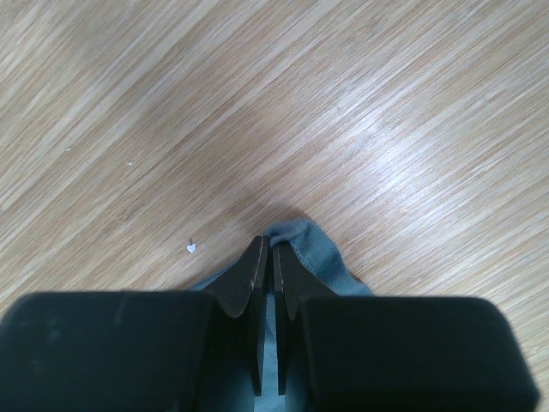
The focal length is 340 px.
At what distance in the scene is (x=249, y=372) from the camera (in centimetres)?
8.5

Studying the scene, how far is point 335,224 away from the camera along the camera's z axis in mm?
150

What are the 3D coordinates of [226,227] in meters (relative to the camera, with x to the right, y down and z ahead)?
(-0.022, 0.010, 0.151)

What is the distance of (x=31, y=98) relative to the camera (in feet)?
0.440

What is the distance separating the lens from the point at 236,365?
0.063 meters

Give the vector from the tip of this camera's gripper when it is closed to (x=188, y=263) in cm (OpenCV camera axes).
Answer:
(-3.8, 0.9, 0.7)

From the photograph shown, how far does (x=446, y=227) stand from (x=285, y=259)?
0.082 m

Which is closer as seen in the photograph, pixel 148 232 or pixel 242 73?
pixel 242 73

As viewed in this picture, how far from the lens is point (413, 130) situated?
5.37 inches

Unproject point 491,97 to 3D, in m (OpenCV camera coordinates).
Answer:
(0.086, -0.043, 0.132)

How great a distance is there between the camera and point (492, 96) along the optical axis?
13.2cm

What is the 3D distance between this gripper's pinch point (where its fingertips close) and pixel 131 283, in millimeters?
70

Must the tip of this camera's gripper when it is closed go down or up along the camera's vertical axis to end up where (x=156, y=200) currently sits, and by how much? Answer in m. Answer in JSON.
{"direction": "up", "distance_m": 0.020}

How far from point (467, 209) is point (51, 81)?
0.181 meters

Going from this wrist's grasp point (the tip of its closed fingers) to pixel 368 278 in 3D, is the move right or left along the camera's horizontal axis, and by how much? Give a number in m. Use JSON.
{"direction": "right", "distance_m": 0.046}

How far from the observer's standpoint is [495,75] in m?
0.130

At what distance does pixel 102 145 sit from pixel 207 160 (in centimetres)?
4.4

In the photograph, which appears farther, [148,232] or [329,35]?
[148,232]

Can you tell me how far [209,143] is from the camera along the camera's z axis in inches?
5.48

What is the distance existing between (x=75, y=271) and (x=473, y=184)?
0.186 meters

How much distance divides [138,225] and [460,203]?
0.469ft

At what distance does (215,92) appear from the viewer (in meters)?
0.133

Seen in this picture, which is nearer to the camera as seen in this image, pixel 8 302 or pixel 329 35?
pixel 329 35

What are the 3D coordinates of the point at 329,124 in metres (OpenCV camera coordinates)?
(0.022, -0.033, 0.136)

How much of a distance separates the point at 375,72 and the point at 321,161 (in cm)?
4.0
